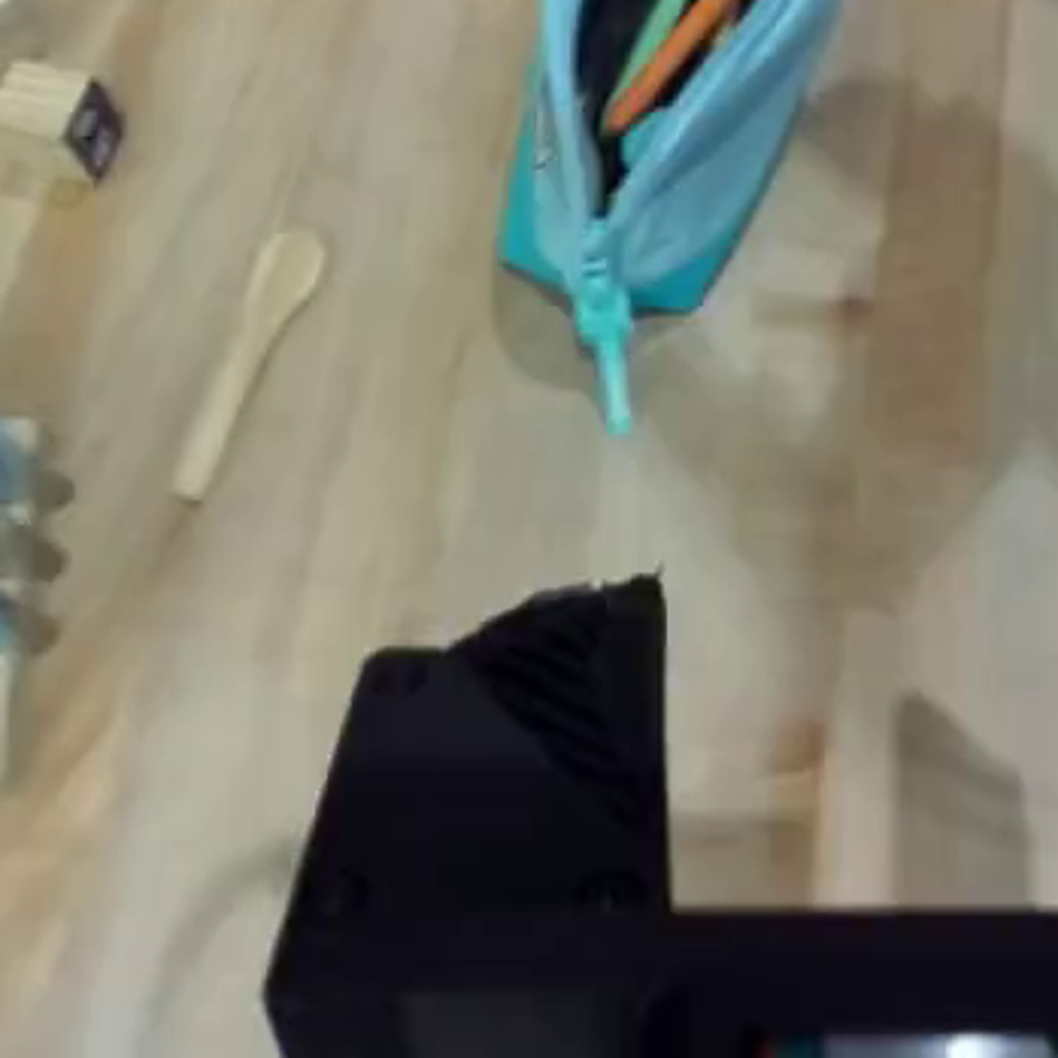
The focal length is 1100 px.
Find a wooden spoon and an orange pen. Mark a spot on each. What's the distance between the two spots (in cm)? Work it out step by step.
Wooden spoon: at (292, 259), depth ~ 41.4 cm
Orange pen: at (635, 101), depth ~ 39.4 cm
Difference across the image ~ 13.9 cm
Depth difference = 41.4 - 39.4 = 2.0 cm
Straight-line distance = sqrt(difference across the image**2 + depth difference**2) = sqrt(13.9**2 + 2.0**2) = 14.0 cm
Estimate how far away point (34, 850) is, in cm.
34.8
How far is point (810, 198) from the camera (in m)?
0.440
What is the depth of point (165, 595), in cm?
37.5
